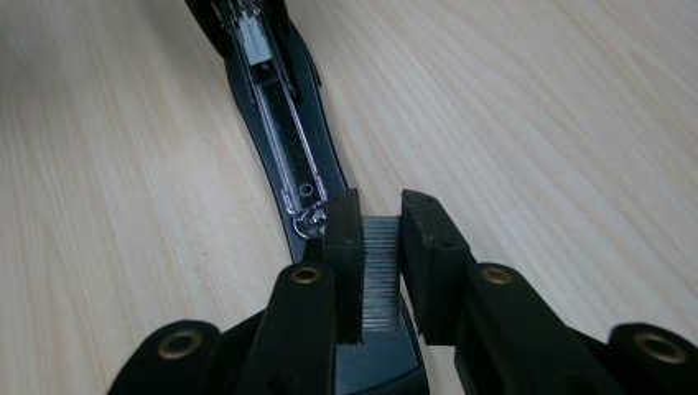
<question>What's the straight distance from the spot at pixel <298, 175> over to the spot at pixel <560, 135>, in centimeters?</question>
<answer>14.8cm</answer>
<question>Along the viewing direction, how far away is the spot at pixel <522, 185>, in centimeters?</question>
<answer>19.5cm</answer>
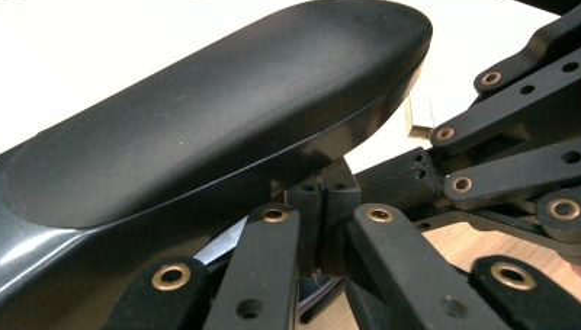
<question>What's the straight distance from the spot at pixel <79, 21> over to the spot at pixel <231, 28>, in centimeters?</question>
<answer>13.9cm</answer>
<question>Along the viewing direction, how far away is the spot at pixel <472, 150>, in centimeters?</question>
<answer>9.4cm</answer>
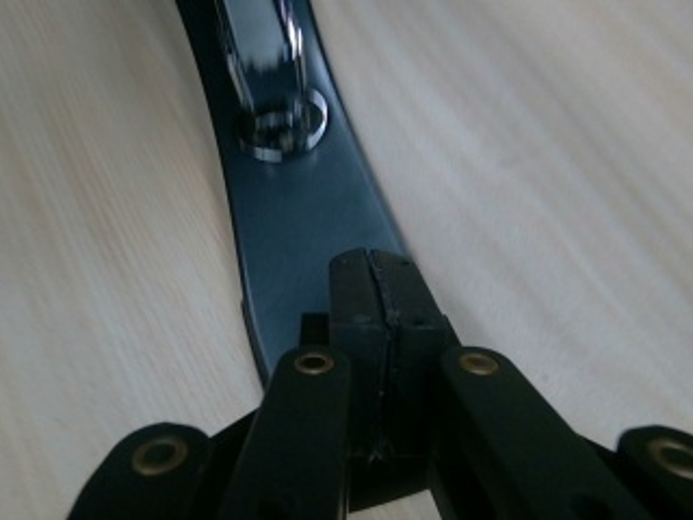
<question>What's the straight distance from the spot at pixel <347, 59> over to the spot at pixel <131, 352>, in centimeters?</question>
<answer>12.1cm</answer>
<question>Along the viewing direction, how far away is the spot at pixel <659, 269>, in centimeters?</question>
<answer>14.4cm</answer>
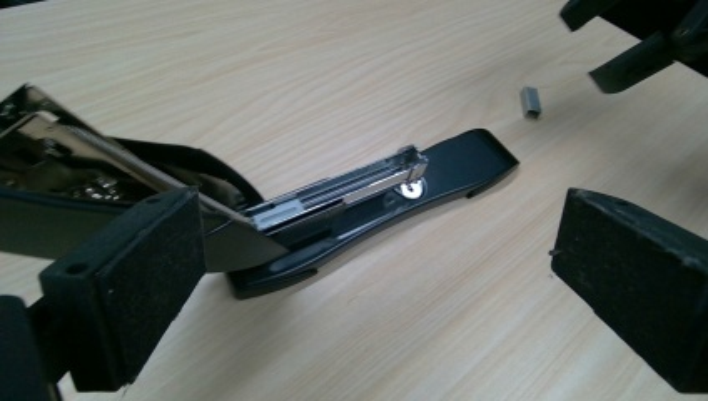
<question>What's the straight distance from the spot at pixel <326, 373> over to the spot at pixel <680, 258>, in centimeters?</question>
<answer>17.7cm</answer>
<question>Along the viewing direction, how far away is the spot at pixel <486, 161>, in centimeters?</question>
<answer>28.4cm</answer>
